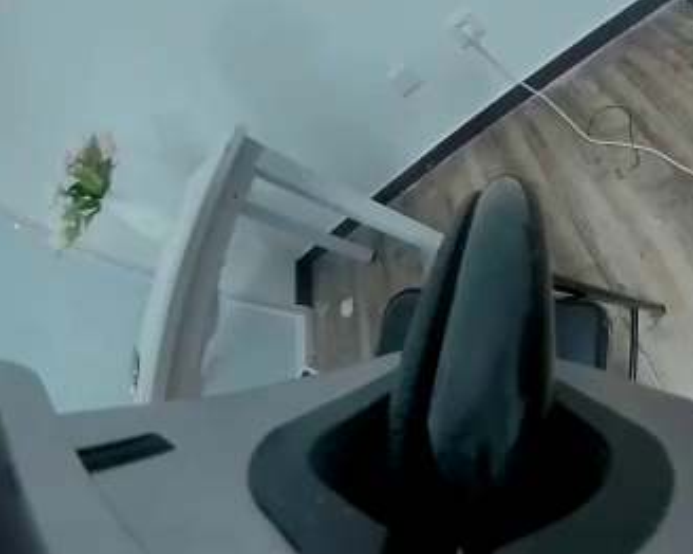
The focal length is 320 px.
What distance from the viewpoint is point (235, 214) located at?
60.6cm

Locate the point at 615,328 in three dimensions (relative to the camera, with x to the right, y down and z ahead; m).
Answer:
(0.605, 0.163, 0.583)

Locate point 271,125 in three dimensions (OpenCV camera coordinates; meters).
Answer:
(-0.281, -0.492, 1.053)

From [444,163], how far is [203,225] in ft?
3.057

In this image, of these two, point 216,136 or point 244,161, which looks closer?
point 244,161

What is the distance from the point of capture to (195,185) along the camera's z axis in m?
0.798

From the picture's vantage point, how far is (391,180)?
4.189 feet

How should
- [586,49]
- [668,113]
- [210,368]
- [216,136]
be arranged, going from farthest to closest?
[210,368]
[216,136]
[586,49]
[668,113]

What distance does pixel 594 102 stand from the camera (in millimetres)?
660

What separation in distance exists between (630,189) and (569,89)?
0.445 metres

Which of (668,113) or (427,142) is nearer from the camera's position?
(668,113)

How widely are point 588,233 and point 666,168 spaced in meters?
0.279

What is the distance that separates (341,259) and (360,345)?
450 mm

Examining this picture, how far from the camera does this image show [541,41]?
676 mm

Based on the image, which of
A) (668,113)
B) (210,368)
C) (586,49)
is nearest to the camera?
(668,113)

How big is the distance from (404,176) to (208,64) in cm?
81.0

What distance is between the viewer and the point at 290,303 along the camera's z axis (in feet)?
5.574

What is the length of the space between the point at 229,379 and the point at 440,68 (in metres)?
1.466

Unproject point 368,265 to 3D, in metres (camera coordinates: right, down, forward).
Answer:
(0.094, -0.049, 1.423)

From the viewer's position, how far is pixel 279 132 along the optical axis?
107.8 centimetres

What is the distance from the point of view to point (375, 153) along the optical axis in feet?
3.780

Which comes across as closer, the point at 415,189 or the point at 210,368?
the point at 415,189

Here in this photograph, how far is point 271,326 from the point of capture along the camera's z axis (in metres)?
1.612
